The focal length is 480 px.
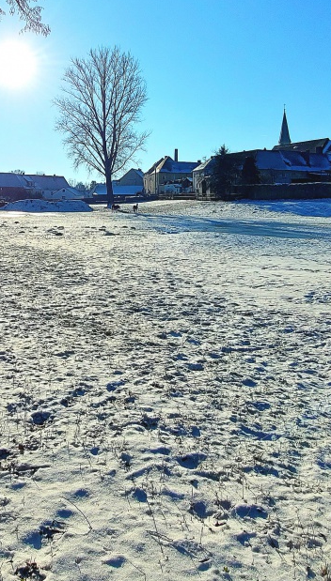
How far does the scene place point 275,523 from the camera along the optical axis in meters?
3.25

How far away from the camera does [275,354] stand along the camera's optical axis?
611cm

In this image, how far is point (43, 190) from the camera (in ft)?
247

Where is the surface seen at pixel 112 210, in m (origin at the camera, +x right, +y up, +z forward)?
(-4.29, 6.66, 37.73)

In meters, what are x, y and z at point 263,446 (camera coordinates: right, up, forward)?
(0.71, -1.08, 4.10)

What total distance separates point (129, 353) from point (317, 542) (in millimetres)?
3070

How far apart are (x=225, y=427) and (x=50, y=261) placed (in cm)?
908

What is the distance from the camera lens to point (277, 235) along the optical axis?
1952 cm

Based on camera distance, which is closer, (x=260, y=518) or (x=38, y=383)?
(x=260, y=518)

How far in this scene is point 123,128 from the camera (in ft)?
131

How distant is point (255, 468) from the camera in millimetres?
3781

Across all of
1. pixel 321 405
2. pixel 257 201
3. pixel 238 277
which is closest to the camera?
pixel 321 405

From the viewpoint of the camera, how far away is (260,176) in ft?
156

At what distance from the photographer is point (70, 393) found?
15.4 feet

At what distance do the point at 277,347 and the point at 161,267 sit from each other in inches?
231

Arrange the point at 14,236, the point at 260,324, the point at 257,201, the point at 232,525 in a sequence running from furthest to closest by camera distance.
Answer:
the point at 257,201, the point at 14,236, the point at 260,324, the point at 232,525

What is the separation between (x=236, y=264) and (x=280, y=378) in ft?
24.6

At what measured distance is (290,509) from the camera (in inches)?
133

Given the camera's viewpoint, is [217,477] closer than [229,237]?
Yes

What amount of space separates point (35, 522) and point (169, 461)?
1.06m

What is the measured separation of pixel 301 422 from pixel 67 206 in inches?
1597

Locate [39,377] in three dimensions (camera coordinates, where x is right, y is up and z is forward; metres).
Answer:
(-1.26, -0.79, 4.99)

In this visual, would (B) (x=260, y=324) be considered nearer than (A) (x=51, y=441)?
No
